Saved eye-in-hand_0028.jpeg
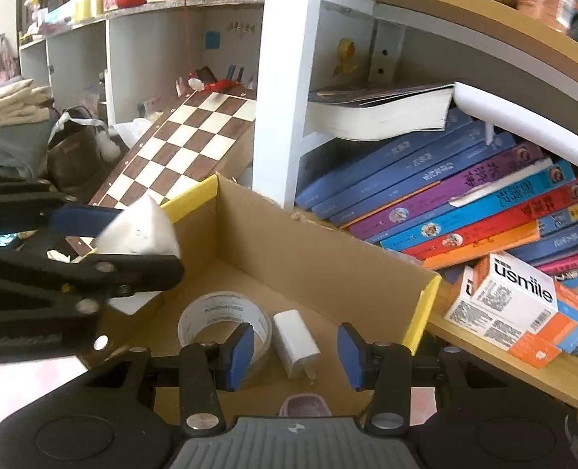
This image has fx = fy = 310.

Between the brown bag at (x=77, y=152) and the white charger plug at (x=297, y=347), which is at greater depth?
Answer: the brown bag
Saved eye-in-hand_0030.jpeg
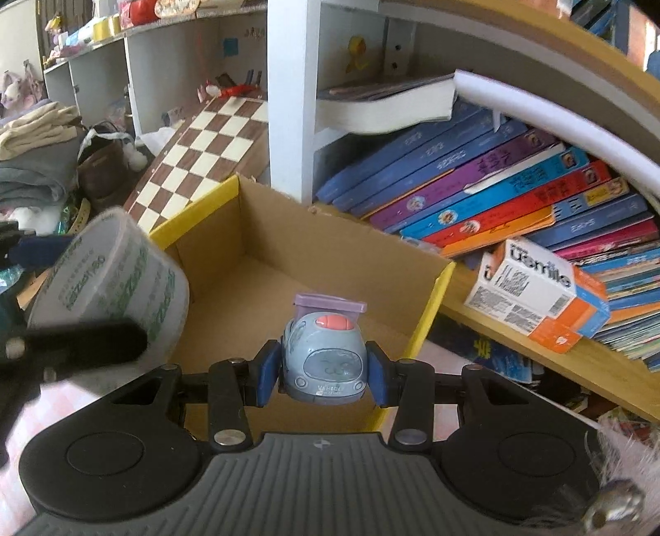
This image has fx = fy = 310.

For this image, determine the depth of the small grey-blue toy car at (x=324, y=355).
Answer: 11.6 cm
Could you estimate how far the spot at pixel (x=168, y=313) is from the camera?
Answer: 10.6 cm
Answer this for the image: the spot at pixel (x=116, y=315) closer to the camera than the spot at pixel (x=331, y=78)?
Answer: yes
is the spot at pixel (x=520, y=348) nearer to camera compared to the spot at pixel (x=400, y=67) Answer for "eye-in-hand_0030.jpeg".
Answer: yes
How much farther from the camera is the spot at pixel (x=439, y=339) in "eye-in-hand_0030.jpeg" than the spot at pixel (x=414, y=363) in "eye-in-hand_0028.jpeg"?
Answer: 27.7 cm
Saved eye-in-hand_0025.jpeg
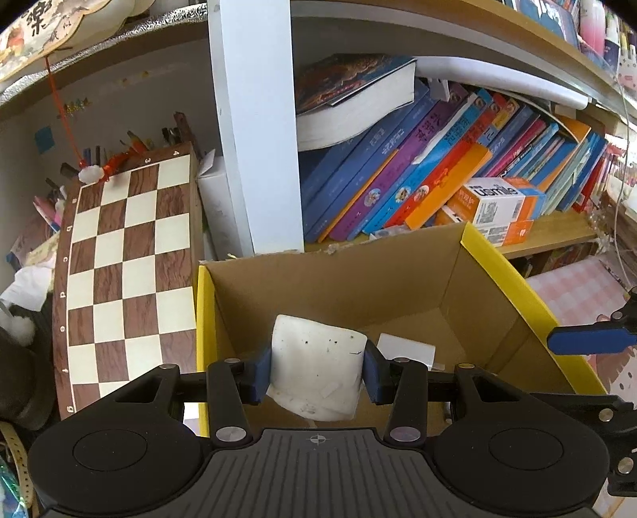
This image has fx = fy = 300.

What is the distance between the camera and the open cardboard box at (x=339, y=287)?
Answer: 25.4 cm
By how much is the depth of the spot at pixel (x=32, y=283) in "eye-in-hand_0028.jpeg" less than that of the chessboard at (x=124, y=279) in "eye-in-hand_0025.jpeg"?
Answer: 11.1 cm
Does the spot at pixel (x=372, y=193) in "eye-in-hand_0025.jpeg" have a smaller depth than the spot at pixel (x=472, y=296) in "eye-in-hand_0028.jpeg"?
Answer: no
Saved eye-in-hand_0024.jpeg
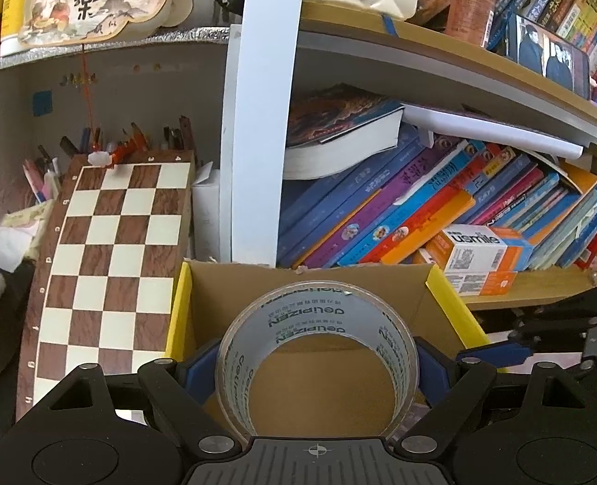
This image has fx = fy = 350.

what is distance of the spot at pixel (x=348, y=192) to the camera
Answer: 38.2 cm
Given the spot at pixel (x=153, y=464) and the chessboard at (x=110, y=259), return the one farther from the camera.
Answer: the chessboard at (x=110, y=259)
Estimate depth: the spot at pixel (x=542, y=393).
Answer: 6.4 cm
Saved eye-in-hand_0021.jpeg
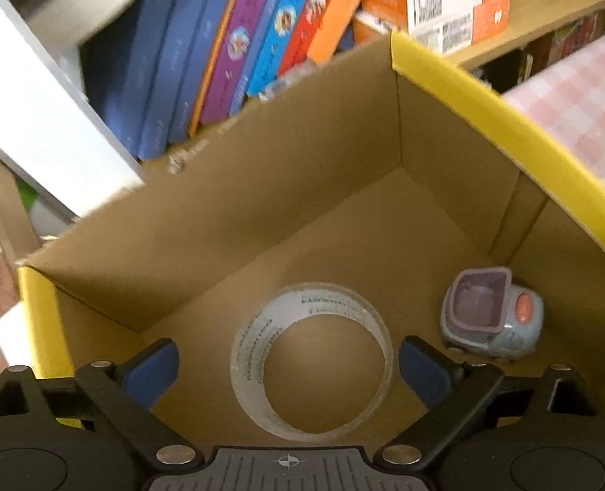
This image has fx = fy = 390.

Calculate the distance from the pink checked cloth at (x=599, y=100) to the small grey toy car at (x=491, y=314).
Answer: 28.0 cm
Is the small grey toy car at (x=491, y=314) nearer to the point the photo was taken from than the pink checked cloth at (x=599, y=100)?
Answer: yes
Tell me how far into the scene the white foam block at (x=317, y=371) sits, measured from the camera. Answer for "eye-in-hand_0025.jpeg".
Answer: 13.3 cm
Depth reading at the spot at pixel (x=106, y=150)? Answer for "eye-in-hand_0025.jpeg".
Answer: 35.8 cm
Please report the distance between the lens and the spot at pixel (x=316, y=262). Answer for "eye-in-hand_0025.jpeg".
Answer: 23.0 cm
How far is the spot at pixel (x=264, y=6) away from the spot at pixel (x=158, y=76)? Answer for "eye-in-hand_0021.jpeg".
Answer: 8.7 cm
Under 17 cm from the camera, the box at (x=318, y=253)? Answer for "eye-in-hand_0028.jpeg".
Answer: no
